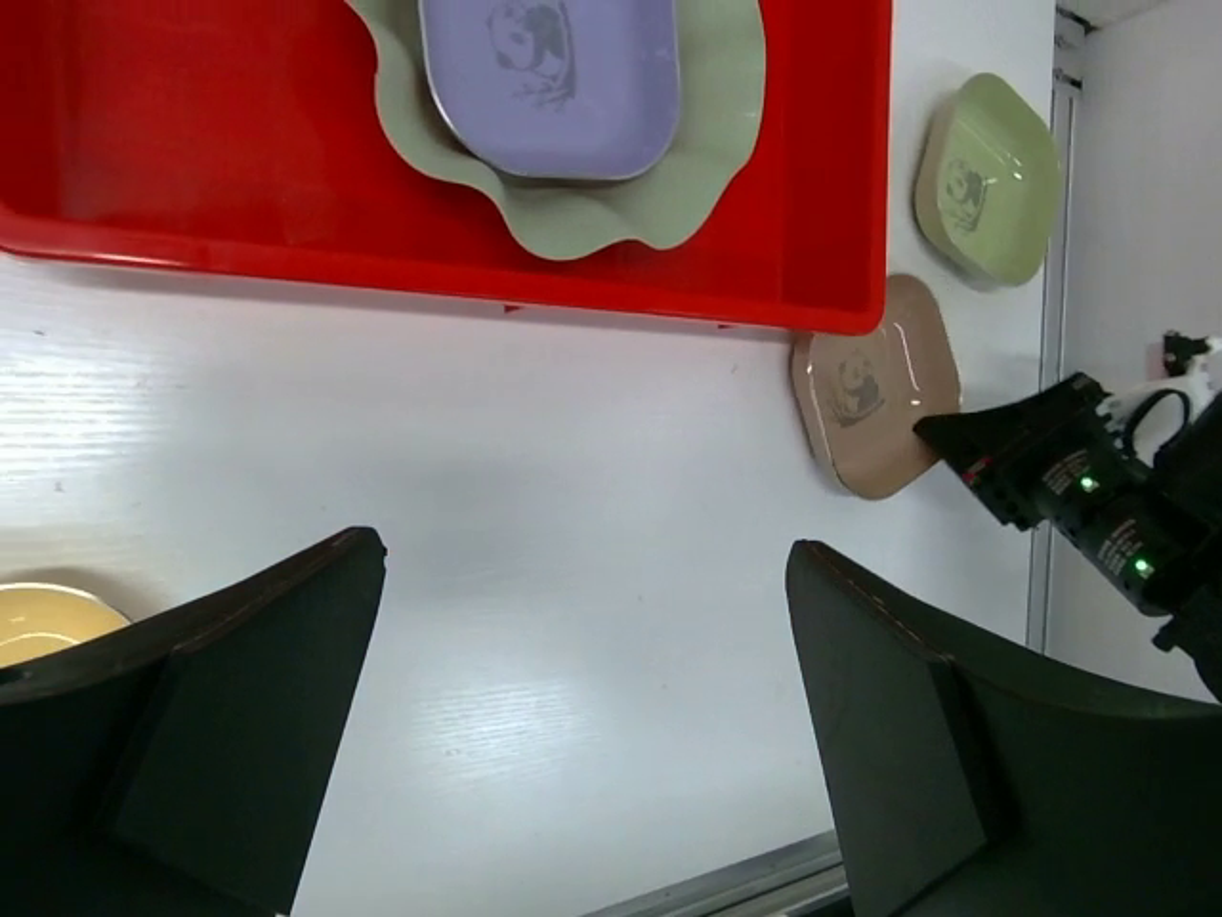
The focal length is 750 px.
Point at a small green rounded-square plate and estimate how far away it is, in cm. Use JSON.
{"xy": [990, 170], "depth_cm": 61.2}
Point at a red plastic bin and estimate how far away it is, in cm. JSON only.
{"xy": [188, 134], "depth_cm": 32.9}
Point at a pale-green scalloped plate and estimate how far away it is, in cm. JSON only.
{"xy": [659, 209], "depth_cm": 39.4}
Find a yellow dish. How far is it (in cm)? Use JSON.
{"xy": [44, 619], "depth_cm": 30.4}
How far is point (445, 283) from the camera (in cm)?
31.6
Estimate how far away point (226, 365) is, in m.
0.344
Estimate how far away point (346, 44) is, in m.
0.360
